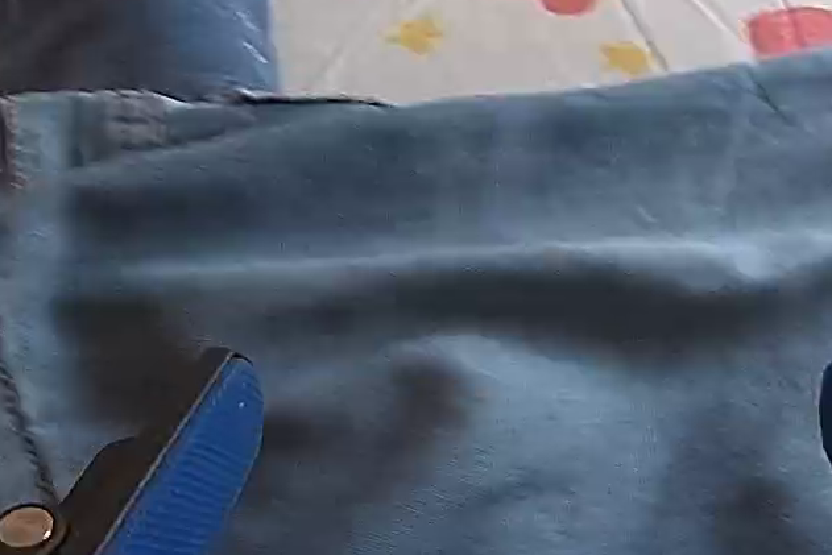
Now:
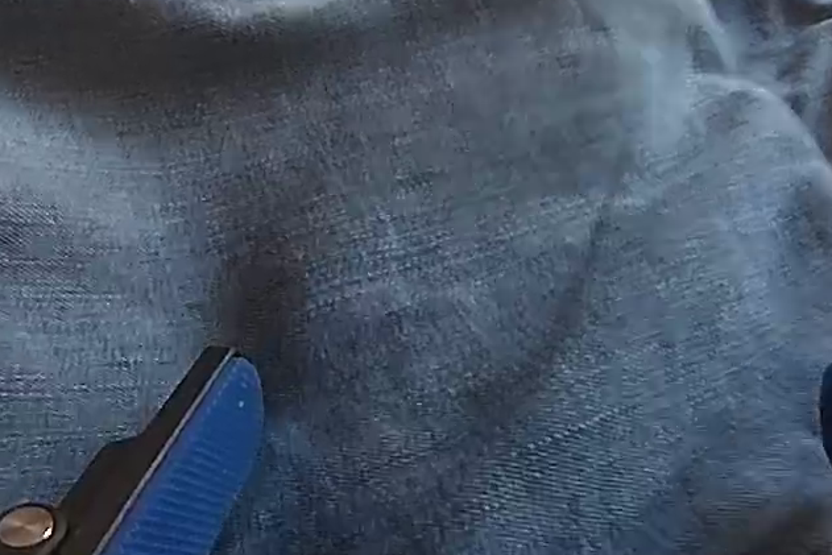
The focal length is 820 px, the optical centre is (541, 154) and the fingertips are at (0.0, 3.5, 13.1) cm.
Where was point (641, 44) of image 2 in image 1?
out of view
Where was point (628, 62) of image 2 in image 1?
out of view
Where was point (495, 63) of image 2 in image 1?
out of view
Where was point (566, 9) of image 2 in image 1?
out of view
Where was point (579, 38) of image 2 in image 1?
out of view
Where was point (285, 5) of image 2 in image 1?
[738, 280]
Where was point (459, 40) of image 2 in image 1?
out of view
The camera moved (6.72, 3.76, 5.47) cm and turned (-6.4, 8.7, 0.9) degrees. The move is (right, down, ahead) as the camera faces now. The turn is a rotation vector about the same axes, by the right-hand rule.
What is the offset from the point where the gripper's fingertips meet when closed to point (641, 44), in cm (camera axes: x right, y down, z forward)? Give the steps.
Match in image 1: out of view, so can't triangulate
Depth by eye ≈ 17.2 cm
Right of the camera = (x − centre x) × depth / focal length = (641 − 541) × 17.2 / 820 = 2.1 cm
Down from the camera = (y − centre y) × depth / focal length = (44 − 154) × 17.2 / 820 = -2.3 cm
From the fingertips = (right, down, depth) − fingertips = (2.1, -2.3, 17.2) − (0.0, 3.5, 13.1) = (2.1, -5.8, 4.1) cm
Between the fingers? no
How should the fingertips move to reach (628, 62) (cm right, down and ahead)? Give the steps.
Match in image 1: out of view, so can't triangulate
Depth by eye ≈ 16.7 cm
Right of the camera = (x − centre x) × depth / focal length = (628 − 541) × 16.7 / 820 = 1.8 cm
Down from the camera = (y − centre y) × depth / focal length = (62 − 154) × 16.7 / 820 = -1.9 cm
From the fingertips = (right, down, depth) − fingertips = (1.8, -1.9, 16.7) − (0.0, 3.5, 13.1) = (1.8, -5.4, 3.6) cm
Between the fingers? no
